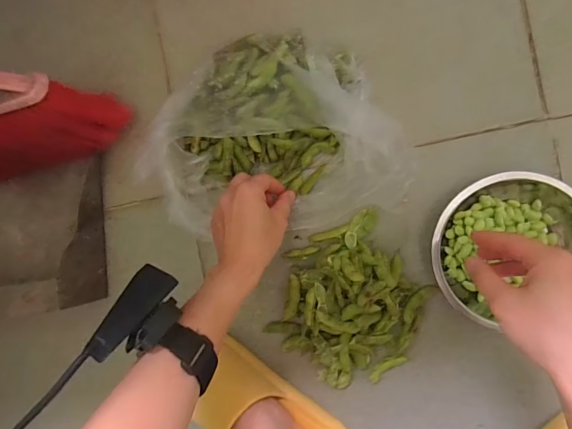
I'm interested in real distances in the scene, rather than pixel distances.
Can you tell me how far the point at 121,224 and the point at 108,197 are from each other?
0.124ft

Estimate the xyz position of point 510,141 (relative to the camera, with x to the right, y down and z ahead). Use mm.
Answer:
(237, -77, 404)

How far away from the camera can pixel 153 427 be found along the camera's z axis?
0.254 meters

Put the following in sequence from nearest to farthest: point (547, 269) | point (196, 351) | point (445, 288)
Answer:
point (547, 269), point (196, 351), point (445, 288)

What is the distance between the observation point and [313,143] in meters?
0.432

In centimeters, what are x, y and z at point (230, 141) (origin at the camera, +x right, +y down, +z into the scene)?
(-6.1, -8.1, 43.3)

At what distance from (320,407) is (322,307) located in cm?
12.1

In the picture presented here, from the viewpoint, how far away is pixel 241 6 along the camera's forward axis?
47.2cm

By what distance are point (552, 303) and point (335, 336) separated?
227 mm

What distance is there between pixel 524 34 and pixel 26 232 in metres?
0.642

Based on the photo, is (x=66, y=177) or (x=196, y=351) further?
(x=66, y=177)

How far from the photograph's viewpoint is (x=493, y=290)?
0.282m

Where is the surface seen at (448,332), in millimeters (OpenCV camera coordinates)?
(181, 132, 429)

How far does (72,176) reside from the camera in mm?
534

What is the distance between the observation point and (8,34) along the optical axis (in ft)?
1.727

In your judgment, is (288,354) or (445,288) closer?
(445,288)

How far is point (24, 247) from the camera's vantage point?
20.97 inches

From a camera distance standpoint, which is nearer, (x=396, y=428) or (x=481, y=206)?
(x=481, y=206)

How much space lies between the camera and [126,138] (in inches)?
19.03

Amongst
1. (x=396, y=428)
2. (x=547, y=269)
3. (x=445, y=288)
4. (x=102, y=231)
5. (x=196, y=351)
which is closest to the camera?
(x=547, y=269)

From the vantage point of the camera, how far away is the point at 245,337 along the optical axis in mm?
471

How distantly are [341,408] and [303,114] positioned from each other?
0.332 metres

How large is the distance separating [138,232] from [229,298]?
22.0 cm
